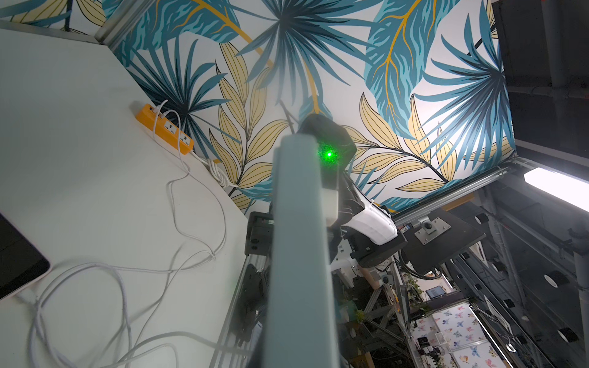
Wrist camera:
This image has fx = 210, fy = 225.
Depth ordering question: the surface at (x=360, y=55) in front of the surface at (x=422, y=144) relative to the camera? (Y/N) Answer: Y
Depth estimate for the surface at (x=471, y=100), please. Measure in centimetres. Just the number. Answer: 64.4
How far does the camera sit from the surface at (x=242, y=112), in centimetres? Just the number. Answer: 69.8
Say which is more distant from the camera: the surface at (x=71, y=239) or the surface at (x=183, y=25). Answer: surface at (x=183, y=25)
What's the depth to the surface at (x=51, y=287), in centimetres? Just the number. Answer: 29.2
